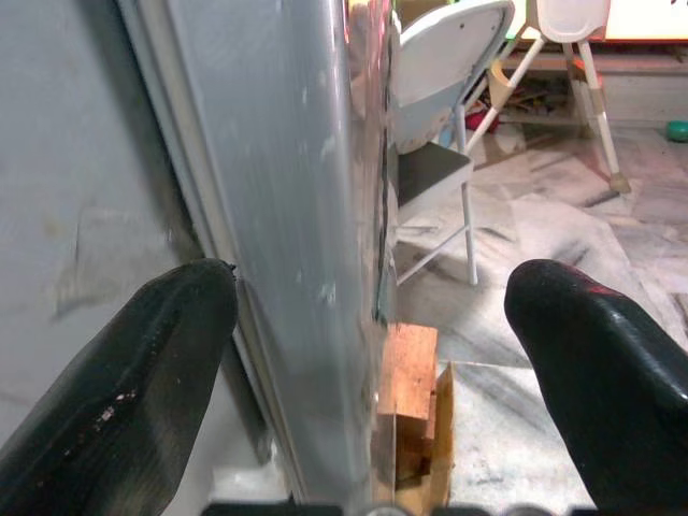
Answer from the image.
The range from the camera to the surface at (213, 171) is 9 cm.
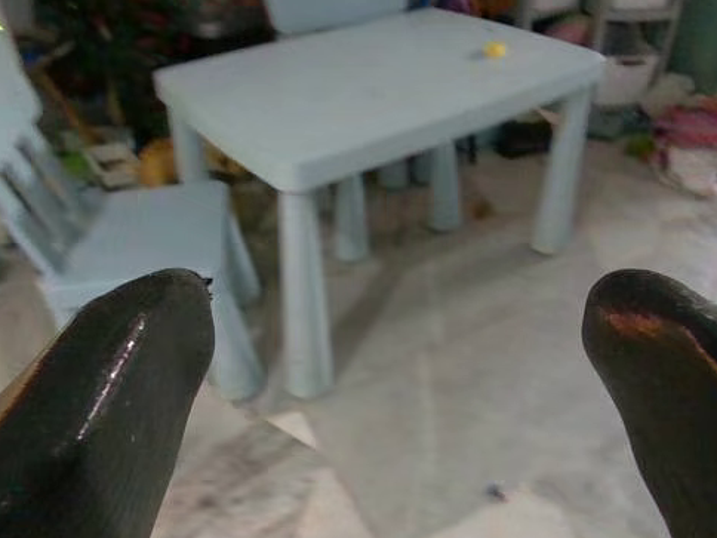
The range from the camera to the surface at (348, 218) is 134 cm.
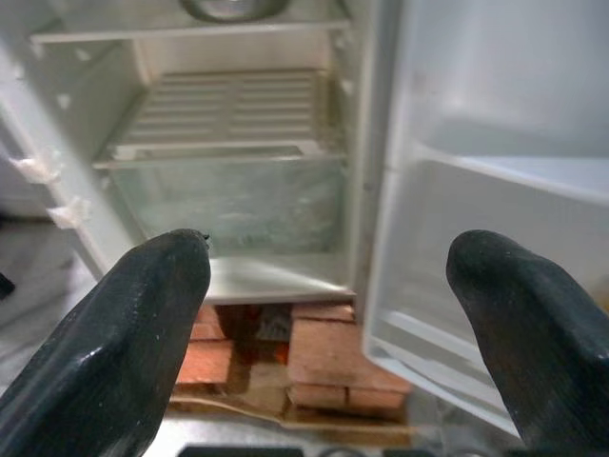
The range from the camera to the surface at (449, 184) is 31 cm.
